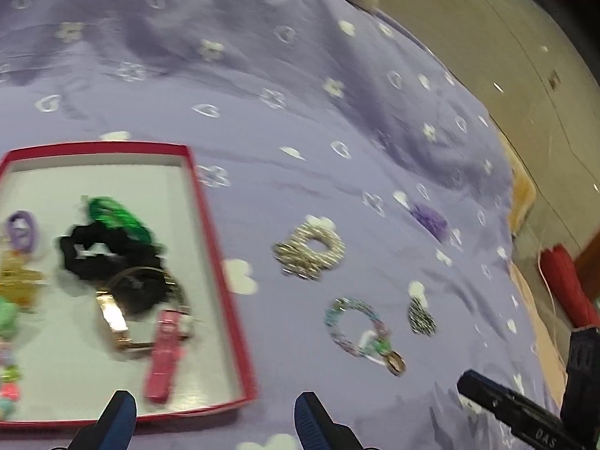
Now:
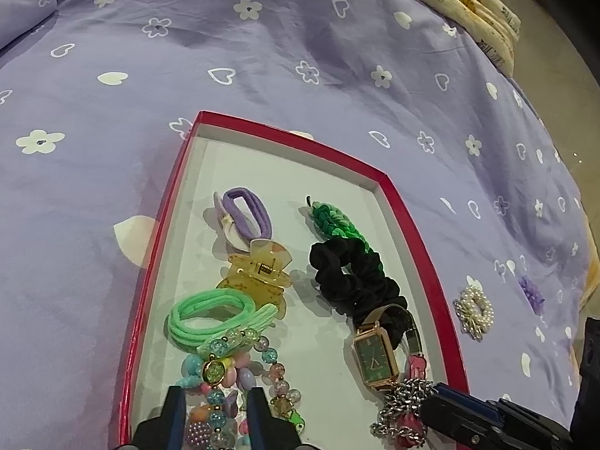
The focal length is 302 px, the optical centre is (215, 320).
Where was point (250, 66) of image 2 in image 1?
[73, 85]
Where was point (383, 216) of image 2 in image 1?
[186, 185]
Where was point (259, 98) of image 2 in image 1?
[79, 113]
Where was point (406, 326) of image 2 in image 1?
[164, 285]
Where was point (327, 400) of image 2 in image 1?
[73, 365]
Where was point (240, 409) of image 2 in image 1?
out of view
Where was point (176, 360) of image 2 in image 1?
out of view
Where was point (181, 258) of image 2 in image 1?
out of view
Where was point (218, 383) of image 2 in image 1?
out of view
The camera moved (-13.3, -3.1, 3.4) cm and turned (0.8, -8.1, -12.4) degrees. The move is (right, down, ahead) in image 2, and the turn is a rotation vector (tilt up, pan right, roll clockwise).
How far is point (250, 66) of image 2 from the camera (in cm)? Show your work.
In image 1: (73, 85)
Lens distortion: too large to triangulate
Depth by eye: about 30.3 cm
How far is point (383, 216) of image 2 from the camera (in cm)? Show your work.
In image 1: (186, 185)
Lens distortion: too large to triangulate
Depth by eye: about 26.5 cm
